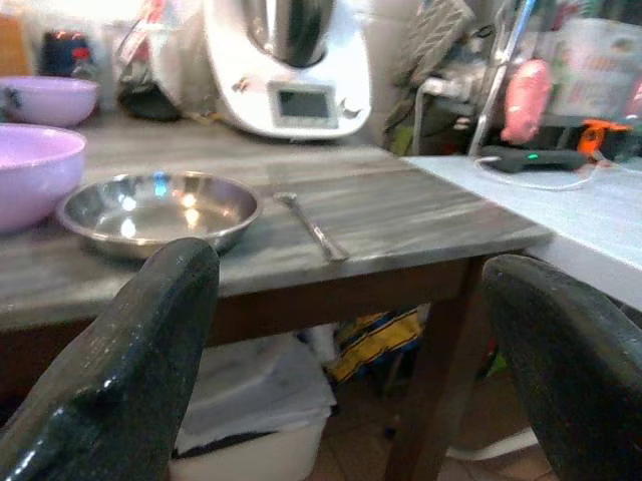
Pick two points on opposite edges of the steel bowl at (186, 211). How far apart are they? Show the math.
Actual span ≈ 14.8 cm
Endpoints: (60, 223), (257, 205)
Span in pixels = √((257 − 60)² + (223 − 205)²) = 198 px
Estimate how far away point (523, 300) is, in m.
0.083
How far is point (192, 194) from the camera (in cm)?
38.1
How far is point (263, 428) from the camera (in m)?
0.728
